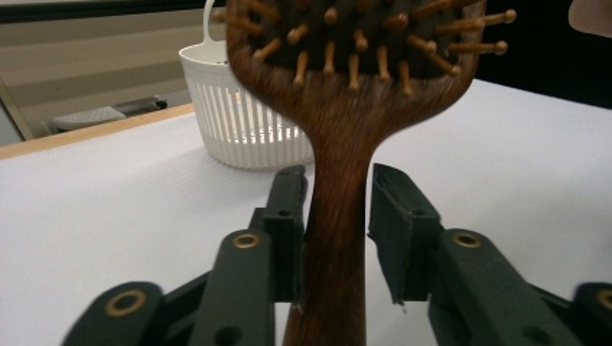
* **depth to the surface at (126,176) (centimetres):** 30
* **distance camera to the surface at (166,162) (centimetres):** 32
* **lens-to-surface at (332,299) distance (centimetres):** 8
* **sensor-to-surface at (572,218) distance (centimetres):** 24
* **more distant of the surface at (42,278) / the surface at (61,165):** surface at (61,165)
